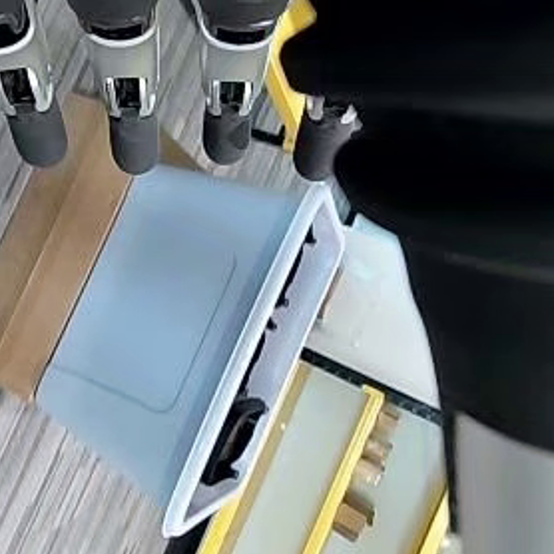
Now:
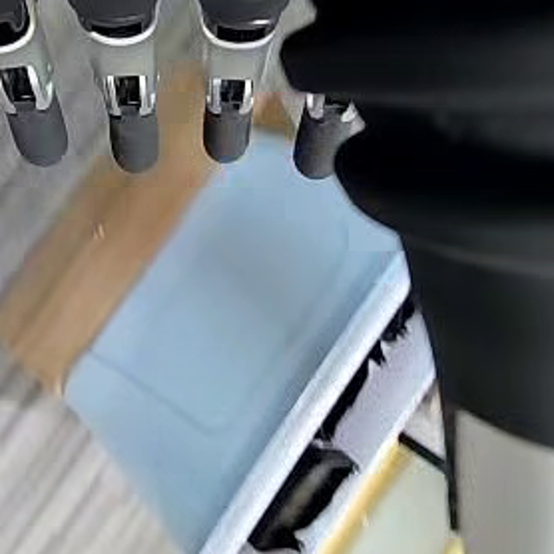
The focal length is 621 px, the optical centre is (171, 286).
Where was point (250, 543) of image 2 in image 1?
[202, 480]
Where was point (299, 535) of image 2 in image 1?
[234, 465]
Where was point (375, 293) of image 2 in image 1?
[262, 287]
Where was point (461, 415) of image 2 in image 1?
on the gripper
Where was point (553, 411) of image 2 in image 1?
on the gripper
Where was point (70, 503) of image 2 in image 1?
[39, 477]
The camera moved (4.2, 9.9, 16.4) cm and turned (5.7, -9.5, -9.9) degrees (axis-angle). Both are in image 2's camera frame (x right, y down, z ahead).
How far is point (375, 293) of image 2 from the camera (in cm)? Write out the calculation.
In image 1: (262, 287)
Lens distortion: small
Corrected for the turn = (262, 287) rotated by (-5.7, 9.5, 9.9) degrees = (364, 376)
Disparity in y = 376 - 293 = 83 px
Pixels from centre = 376 - 286 = 90 px
Depth = (focal length · move down - pixels from centre · move ahead) / disparity = (621 · 9.9 - 90 · 16.4) / 83 = (6147.9 - 1476) / 83 = 4671.9 / 83 = 56.3 cm
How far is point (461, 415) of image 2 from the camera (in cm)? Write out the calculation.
In image 1: it moves with the camera, so can't triangulate
Depth by eye ≈ 7.9 cm
